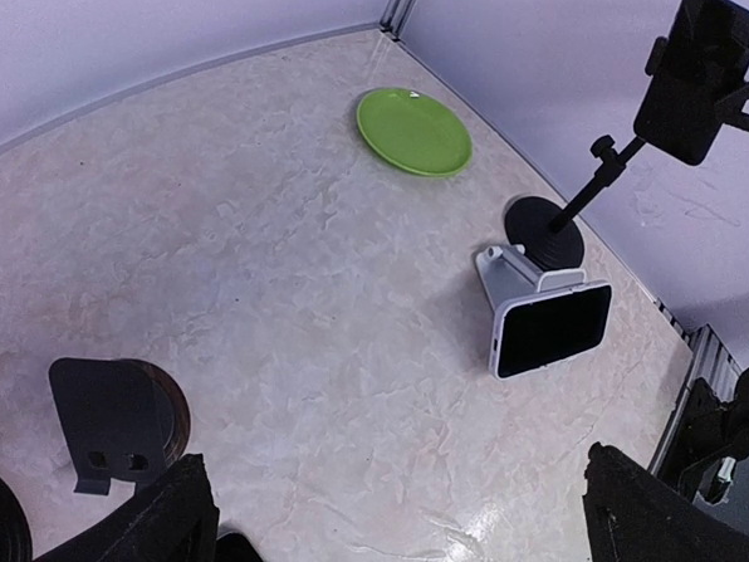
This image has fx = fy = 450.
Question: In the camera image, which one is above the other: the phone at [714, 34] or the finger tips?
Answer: In the camera image, the phone at [714, 34] is above the finger tips.

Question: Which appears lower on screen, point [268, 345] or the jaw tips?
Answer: The jaw tips are lower in the image.

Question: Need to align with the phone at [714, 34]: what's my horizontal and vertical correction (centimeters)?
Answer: To aim the arm at the phone at [714, 34], jog it 24.9 centimetres right and 13.5 centimetres up.

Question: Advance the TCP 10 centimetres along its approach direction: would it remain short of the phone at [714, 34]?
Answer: Yes.

